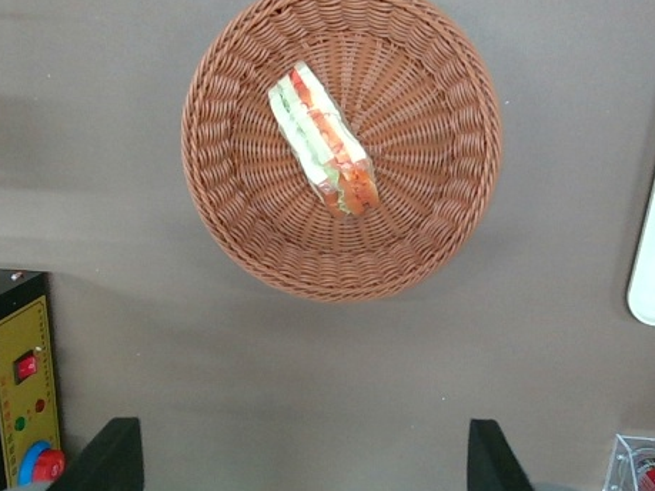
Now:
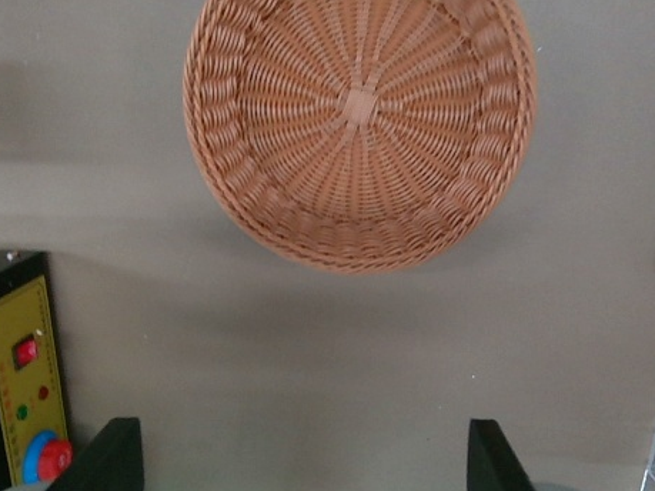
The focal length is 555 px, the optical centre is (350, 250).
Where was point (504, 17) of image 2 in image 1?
[473, 76]
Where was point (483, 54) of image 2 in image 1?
[455, 106]
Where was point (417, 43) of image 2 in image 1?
[396, 94]
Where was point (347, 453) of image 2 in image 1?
[324, 468]
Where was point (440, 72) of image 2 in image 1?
[416, 120]
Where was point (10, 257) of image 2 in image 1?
[14, 278]
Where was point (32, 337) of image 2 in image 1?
[31, 353]
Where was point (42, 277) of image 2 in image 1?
[43, 297]
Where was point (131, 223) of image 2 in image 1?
[129, 248]
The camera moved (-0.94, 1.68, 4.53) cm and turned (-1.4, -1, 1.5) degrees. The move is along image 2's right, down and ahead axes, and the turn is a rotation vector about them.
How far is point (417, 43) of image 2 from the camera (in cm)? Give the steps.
In image 1: (396, 94)
Lens distortion: small
Without the rotation = (396, 94) rotated by (1.4, 1, -1.5) degrees = (402, 78)
Disparity in y = 78 - 43 = 35 px
Pixels from centre = 78 - 250 = -172 px
Depth = (focal length * move down - pixels from centre * move ahead) / disparity = (555 * 1.68 - (-172) * 4.53) / 35 = (932.4 - (-779.16)) / 35 = 1711.56 / 35 = 48.9 cm
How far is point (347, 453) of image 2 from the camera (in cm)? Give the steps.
In image 1: (324, 468)
Lens distortion: small
Without the rotation = (324, 468) rotated by (1.4, 1, -1.5) degrees = (339, 453)
Disparity in x = 339 - 347 = -8 px, too small to triangulate
Depth ≈ 61.7 cm
